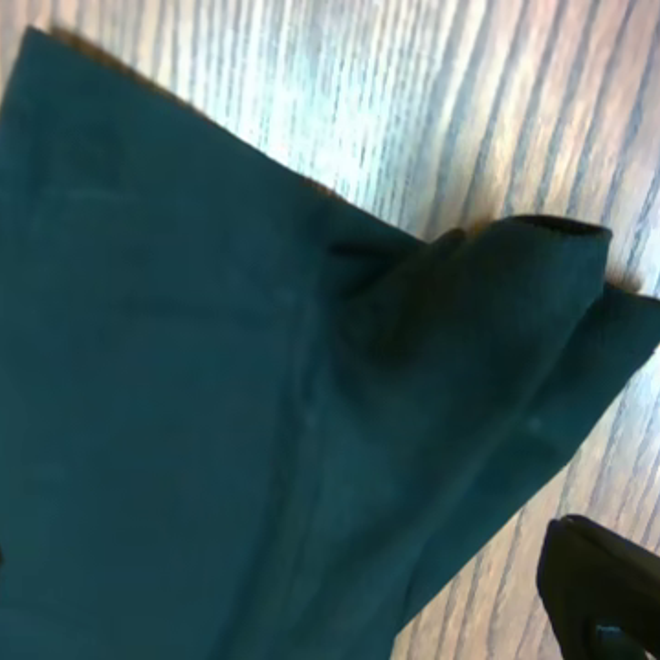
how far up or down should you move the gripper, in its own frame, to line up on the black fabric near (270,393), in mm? 51 down
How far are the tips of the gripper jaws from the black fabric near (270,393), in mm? 143
